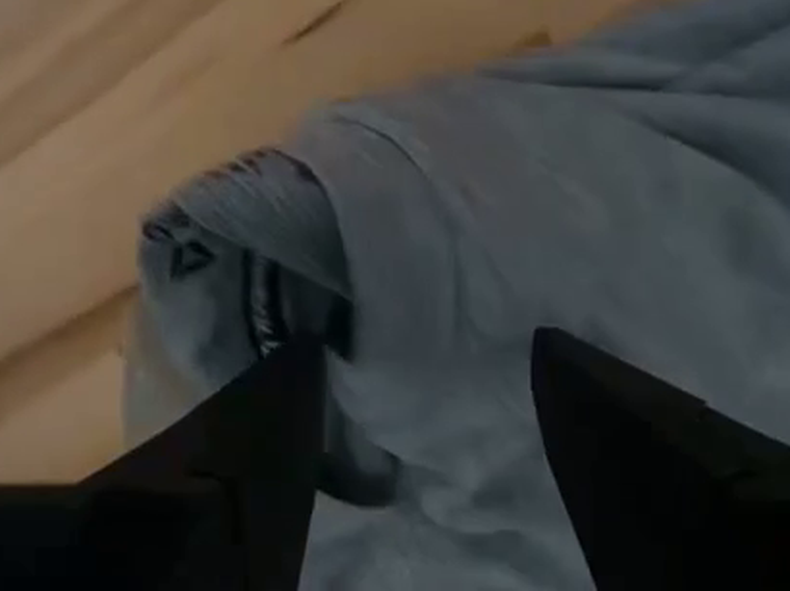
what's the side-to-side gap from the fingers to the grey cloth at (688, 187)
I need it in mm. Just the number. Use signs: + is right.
69
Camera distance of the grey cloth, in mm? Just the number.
160
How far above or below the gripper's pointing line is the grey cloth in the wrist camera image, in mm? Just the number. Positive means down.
-16
